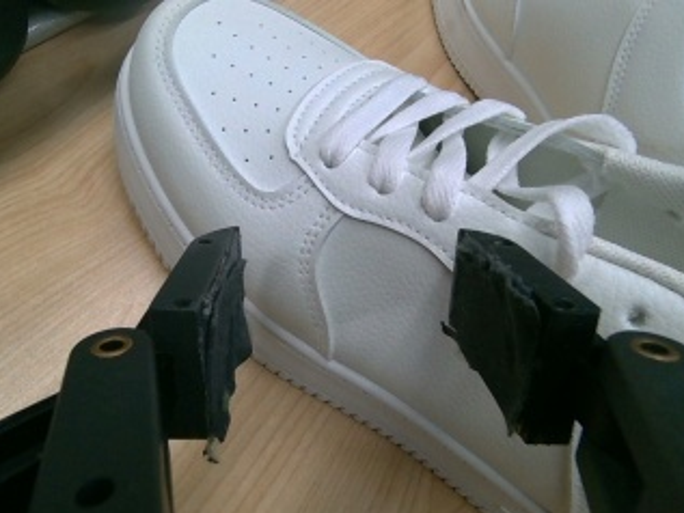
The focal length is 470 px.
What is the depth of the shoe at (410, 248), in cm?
14.9
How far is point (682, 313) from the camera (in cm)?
9.7
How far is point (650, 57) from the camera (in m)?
0.194
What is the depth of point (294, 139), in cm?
13.7
